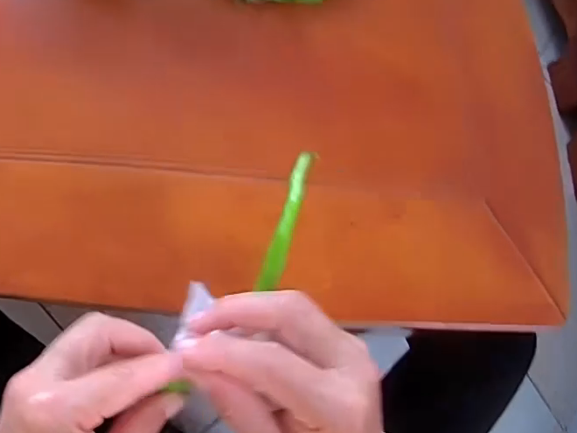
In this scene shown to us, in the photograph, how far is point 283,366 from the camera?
8.28 inches

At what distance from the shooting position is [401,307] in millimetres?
343

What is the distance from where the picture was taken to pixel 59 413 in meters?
0.190

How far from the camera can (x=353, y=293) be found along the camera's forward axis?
0.335 m

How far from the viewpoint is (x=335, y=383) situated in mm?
213

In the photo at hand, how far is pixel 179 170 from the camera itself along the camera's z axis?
1.067 feet

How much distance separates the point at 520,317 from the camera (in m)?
0.370

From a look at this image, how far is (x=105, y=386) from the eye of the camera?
208 mm

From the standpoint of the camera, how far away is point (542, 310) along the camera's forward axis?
37.8 centimetres
